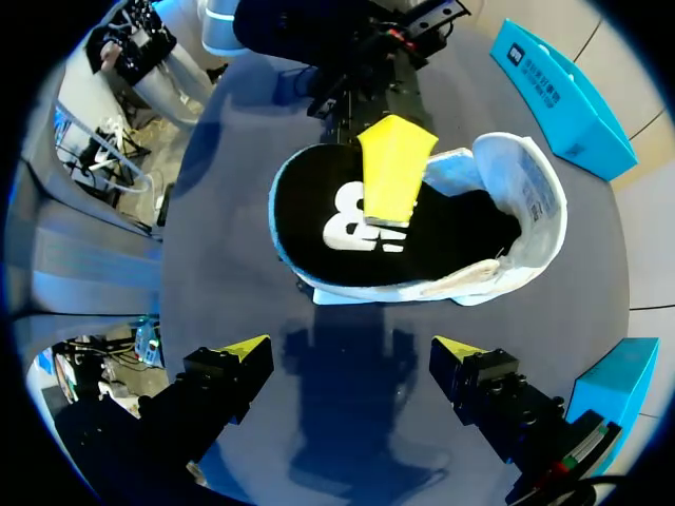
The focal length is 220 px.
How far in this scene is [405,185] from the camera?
79 mm

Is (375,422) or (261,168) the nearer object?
(375,422)

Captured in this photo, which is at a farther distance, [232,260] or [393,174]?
[232,260]

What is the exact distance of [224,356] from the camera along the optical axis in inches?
2.76

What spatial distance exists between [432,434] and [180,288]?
35.7cm

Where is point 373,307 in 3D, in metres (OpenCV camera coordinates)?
(0.021, 0.047, 0.214)

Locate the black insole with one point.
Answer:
(338, 221)

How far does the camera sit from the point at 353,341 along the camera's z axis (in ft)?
0.687

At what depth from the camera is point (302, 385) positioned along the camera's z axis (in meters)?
0.202

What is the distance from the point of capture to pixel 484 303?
0.212m

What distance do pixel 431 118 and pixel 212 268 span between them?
34.6 centimetres

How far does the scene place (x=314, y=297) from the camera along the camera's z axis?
0.210 m

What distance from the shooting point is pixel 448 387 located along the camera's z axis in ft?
0.258

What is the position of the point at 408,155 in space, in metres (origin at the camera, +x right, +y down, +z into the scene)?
(0.021, -0.039, 0.075)

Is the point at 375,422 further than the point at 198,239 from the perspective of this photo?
No

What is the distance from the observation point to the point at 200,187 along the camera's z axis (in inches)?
9.46

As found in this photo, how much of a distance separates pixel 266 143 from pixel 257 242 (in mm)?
136

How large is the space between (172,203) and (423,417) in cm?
43.0
